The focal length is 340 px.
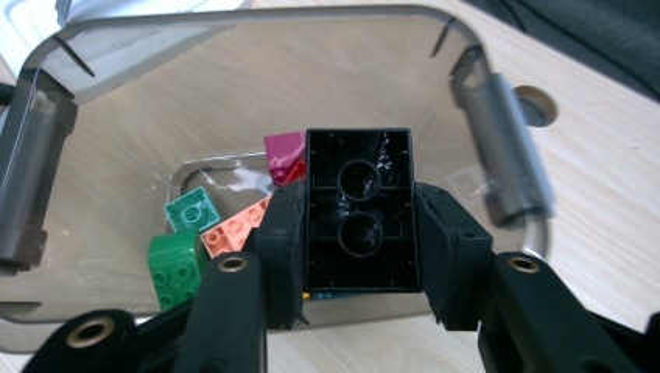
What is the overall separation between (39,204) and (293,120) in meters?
0.197

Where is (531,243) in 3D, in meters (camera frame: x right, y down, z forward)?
(0.082, 0.023, 0.137)

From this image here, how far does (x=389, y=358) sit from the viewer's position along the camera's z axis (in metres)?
0.236

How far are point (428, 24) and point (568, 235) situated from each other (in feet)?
0.694

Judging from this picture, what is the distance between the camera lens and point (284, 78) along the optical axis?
1.086 feet

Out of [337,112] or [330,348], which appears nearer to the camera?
[330,348]

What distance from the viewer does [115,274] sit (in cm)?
25.4

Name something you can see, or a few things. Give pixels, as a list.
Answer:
- black brick (358, 210)

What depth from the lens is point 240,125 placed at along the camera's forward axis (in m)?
0.308

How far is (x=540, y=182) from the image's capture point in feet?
0.552

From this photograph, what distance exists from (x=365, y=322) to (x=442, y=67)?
181 millimetres

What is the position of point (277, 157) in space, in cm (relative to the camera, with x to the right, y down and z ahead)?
(-3.9, -2.2, 25.6)

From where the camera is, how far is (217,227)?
24.4 cm

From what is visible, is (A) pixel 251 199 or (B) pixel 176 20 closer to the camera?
(B) pixel 176 20

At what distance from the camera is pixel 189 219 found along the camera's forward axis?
9.76 inches

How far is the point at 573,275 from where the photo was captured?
10.37 inches

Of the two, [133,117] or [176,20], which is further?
[133,117]

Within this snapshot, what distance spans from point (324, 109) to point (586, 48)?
1.385 meters
